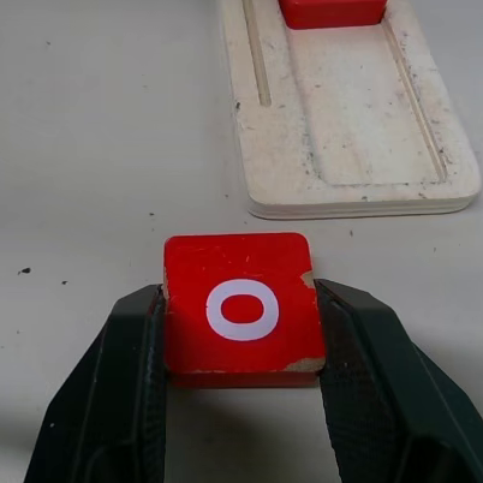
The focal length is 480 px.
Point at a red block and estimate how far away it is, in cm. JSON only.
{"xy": [243, 326], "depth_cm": 9.0}
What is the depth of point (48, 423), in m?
0.06
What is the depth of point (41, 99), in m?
0.13
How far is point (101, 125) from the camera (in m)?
0.12
